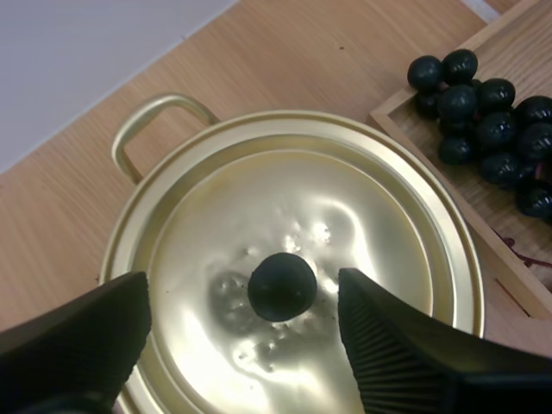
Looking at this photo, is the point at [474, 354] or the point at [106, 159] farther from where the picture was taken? point at [106, 159]
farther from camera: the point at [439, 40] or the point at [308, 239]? point at [439, 40]
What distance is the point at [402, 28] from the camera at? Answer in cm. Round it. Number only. 25
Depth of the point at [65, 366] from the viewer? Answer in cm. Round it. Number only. 7
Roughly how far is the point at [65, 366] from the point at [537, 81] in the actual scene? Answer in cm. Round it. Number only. 30
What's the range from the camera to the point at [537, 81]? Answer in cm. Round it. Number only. 23
